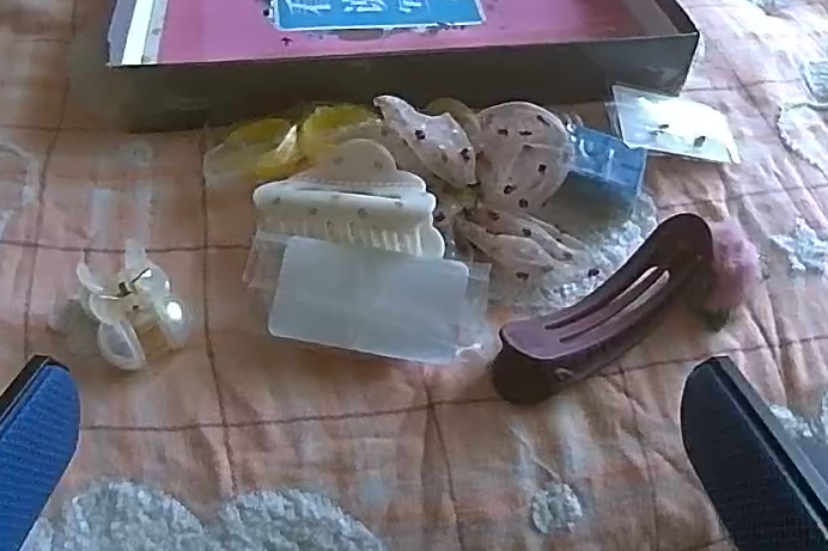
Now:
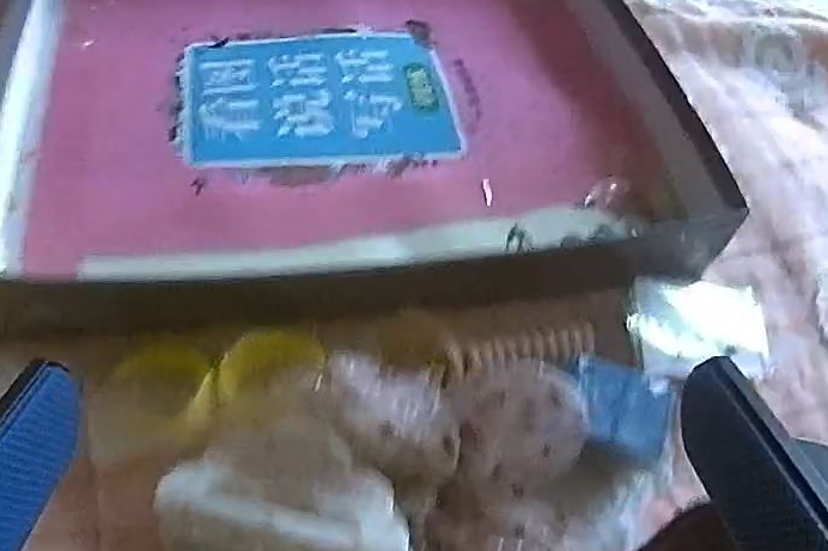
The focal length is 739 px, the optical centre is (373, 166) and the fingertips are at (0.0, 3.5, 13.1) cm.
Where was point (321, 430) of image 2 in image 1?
[373, 145]
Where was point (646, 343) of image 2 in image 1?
[624, 125]
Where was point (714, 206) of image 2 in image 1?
[669, 31]
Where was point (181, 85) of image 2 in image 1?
out of view
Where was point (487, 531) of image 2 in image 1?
[501, 230]
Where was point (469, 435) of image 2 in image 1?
[484, 160]
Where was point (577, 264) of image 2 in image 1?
[563, 69]
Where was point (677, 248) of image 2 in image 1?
[644, 62]
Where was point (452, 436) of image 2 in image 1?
[469, 153]
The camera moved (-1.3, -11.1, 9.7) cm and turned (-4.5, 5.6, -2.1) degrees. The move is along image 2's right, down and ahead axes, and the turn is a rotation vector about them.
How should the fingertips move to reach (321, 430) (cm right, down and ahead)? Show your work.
Match in image 1: (373, 145)
Lens distortion: small
Corrected for the turn = (373, 145) rotated by (4.5, -5.6, 2.1) degrees = (302, 85)
Shift in y = 85 − 430 = -345 px
Pixels from centre = 85 − 166 = -81 px
Depth = (focal length × move down − pixels from centre × move ahead) / shift = (739 × (-11.1) − (-81) × 9.7) / (-345) = (-8202.9 − (-785.7)) / (-345) = -7417.2 / (-345) = 21.5 cm
Right of the camera ≈ -1.6 cm
Down from the camera ≈ 8.1 cm
From the fingertips = (right, down, depth) − fingertips = (-1.6, 8.1, 21.5) − (0.0, 3.5, 13.1) = (-1.6, 4.6, 8.4) cm
Would closing now pinch that exact spot? no
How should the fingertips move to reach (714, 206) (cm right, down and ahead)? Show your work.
Match in image 1: (669, 31)
Lens distortion: large, but it mostly cancels out here
Corrected for the turn = (669, 31) rotated by (4.5, -5.6, 2.1) degrees = (598, -15)
Shift in y = -15 − 206 = -221 px
Pixels from centre = -15 − 166 = -181 px
Depth = (focal length × move down − pixels from centre × move ahead) / shift = (739 × (-11.1) − (-181) × 9.7) / (-221) = (-8202.9 − (-1755.7)) / (-221) = -6447.2 / (-221) = 29.2 cm
Right of the camera ≈ 14.7 cm
Down from the camera ≈ 1.7 cm
From the fingertips = (right, down, depth) − fingertips = (14.7, 1.7, 29.2) − (0.0, 3.5, 13.1) = (14.7, -1.8, 16.1) cm
Would closing now pinch that exact spot? no
